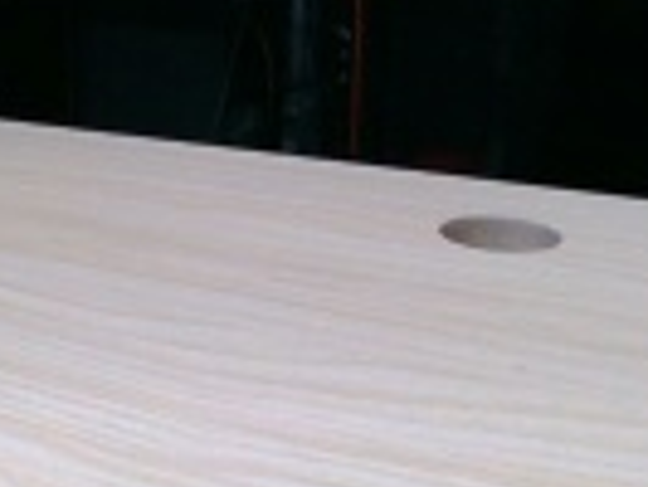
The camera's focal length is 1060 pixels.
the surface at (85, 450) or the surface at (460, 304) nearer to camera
The surface at (85, 450) is closer to the camera.
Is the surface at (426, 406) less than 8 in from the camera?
No.
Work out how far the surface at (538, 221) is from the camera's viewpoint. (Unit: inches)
Roughly 18.8 in.
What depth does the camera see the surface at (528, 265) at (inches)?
Depth: 16.6 in.
